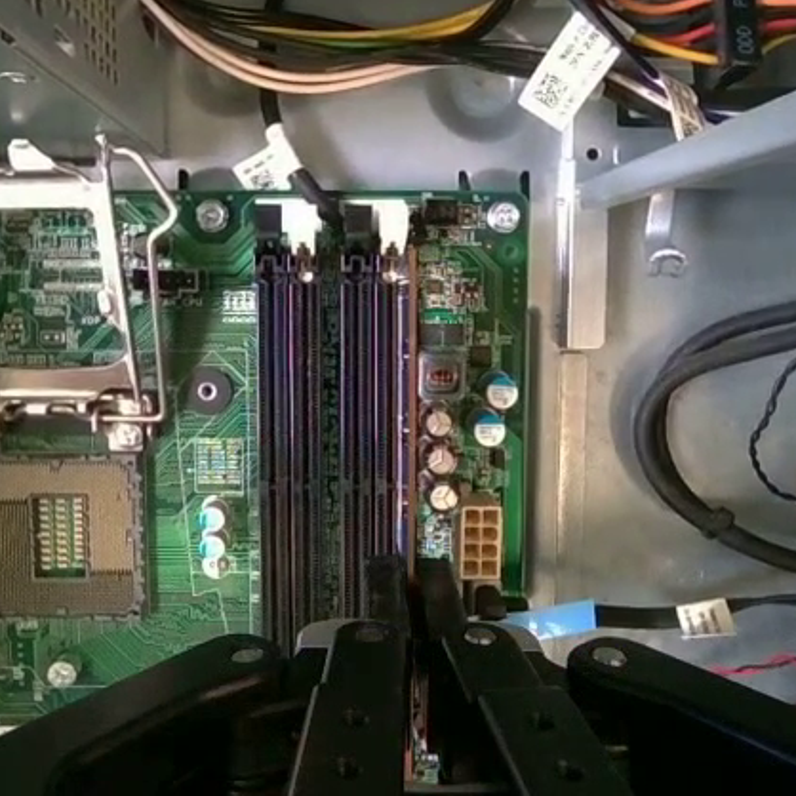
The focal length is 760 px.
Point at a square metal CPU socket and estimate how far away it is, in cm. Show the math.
Location: (58, 515)
Edges: (59, 457), (62, 613)
Size in pixels = sqrt((62 - 59)^2 + (613 - 457)^2) = 156 px
Actual size ≈ 4.0 cm
Distance = focal length * actual size / size in pixels = 760 * 4.0 / 156 = 19.5 cm
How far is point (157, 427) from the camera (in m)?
0.19
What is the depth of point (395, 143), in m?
0.20
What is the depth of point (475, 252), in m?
0.19
